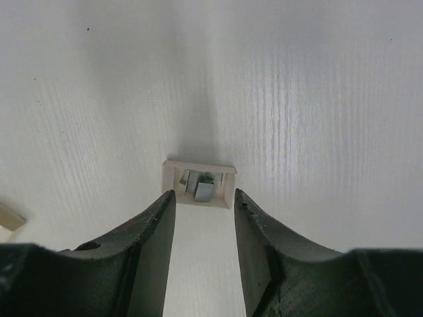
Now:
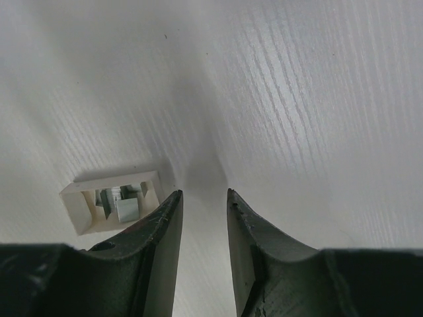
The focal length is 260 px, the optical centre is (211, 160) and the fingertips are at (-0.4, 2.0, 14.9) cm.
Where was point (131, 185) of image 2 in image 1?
[212, 173]
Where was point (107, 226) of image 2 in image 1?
[185, 201]
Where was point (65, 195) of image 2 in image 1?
[163, 168]
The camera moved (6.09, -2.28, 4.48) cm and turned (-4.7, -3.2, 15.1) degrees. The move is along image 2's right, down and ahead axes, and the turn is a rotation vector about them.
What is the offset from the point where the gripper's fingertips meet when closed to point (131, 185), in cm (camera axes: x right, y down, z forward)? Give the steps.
Same point in image 1: (212, 173)
Lens distortion: small
With the camera's turn undone = (212, 173) rotated by (4.7, 3.2, -15.1) degrees = (227, 149)
Parallax in x = 227 - 131 = 96 px
Pixels from centre = 227 - 211 = 16 px
Depth = (focal length × move right - pixels from centre × move ahead) / parallax = (260 × 6.09 - 16 × 4.48) / 96 = (1583.4 - 71.68) / 96 = 1511.72 / 96 = 15.7 cm
Right of the camera = (x - centre x) × depth / focal length = (131 - 211) × 15.7 / 260 = -4.8 cm
Down from the camera = (y - centre y) × depth / focal length = (185 - 160) × 15.7 / 260 = 1.5 cm
From the fingertips = (right, down, depth) - fingertips = (-4.8, 1.5, 15.7) - (-0.4, 2.0, 14.9) = (-4.4, -0.5, 0.8) cm
Between the fingers? maybe
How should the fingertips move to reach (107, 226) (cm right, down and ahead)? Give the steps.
Same point in image 1: (185, 201)
Lens distortion: small
With the camera's turn undone = (185, 201) rotated by (4.7, 3.2, -15.1) degrees = (208, 183)
Parallax in x = 208 - 107 = 101 px
Pixels from centre = 208 - 211 = -3 px
Depth = (focal length × move right - pixels from centre × move ahead) / parallax = (260 × 6.09 - (-3) × 4.48) / 101 = (1583.4 - (-13.44)) / 101 = 1596.84 / 101 = 15.8 cm
Right of the camera = (x - centre x) × depth / focal length = (107 - 211) × 15.8 / 260 = -6.3 cm
Down from the camera = (y - centre y) × depth / focal length = (226 - 160) × 15.8 / 260 = 4.0 cm
From the fingertips = (right, down, depth) - fingertips = (-6.3, 4.0, 15.8) - (-0.4, 2.0, 14.9) = (-5.9, 2.0, 0.9) cm
Between the fingers? no
